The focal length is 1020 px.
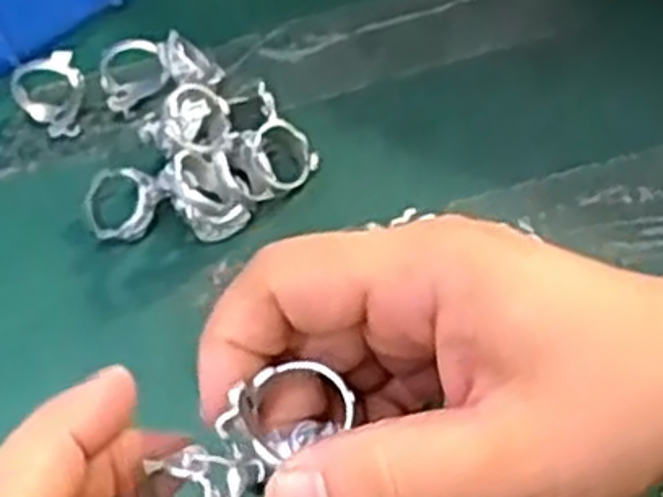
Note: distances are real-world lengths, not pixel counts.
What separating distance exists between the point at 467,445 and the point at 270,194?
172mm

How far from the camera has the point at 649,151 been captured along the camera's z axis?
36.1 cm

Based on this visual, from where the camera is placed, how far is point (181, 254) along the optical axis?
0.360 metres

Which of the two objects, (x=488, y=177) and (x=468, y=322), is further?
(x=488, y=177)

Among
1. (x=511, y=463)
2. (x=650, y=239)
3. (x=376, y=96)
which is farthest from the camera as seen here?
(x=376, y=96)

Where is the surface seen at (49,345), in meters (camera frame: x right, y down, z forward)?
(-0.093, 0.032, 0.348)

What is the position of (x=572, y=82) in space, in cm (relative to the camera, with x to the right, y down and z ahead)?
(9.0, -6.2, 37.3)

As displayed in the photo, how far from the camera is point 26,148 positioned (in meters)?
0.389

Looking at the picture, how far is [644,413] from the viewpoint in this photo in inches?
8.13

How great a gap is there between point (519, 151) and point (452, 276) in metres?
0.157

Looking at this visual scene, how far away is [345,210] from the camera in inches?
14.13

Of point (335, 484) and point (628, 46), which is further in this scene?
point (628, 46)

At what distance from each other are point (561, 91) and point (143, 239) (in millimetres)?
160

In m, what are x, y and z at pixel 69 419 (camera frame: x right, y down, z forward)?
(-0.051, 0.033, 0.205)

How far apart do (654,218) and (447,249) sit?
0.156 meters

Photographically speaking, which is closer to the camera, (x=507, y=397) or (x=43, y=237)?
(x=507, y=397)

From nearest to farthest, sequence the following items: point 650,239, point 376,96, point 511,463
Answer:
point 511,463
point 650,239
point 376,96

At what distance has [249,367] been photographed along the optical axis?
0.229 m

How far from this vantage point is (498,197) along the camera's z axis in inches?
13.91

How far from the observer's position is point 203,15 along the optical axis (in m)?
0.416

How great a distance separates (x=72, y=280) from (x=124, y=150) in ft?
0.189

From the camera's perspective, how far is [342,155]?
368 millimetres
